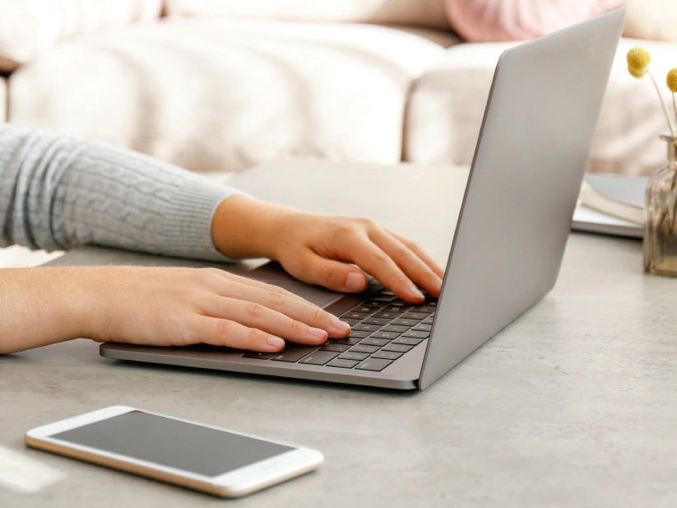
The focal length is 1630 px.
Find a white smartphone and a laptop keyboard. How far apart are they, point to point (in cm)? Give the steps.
White smartphone: at (175, 449), depth ≈ 85.1 cm
Laptop keyboard: at (368, 335), depth ≈ 102.6 cm
Offset across the image ≈ 10.5 cm
Depth offset = 102.6 - 85.1 = 17.5 cm
Distance = sqrt(offset across the image^2 + depth offset^2) = sqrt(10.5^2 + 17.5^2) = 20.4 cm
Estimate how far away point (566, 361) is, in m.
1.006
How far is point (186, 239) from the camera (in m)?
1.249
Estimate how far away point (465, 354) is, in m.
0.996
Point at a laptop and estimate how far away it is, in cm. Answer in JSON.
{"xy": [483, 235], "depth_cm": 97.5}
